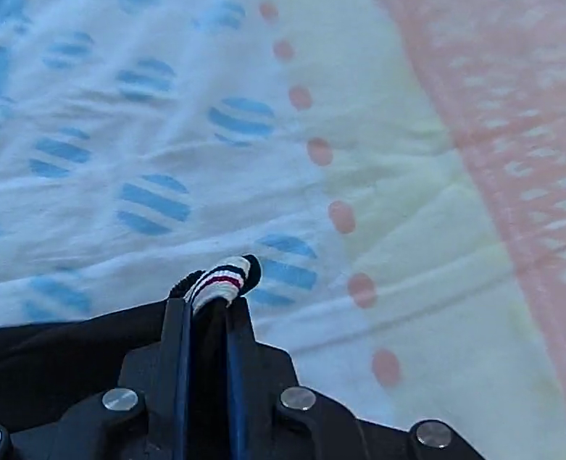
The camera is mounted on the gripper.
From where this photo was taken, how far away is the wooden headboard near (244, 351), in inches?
no wooden headboard in view
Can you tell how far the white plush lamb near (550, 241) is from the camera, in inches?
white plush lamb not found
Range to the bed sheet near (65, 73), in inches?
8.2
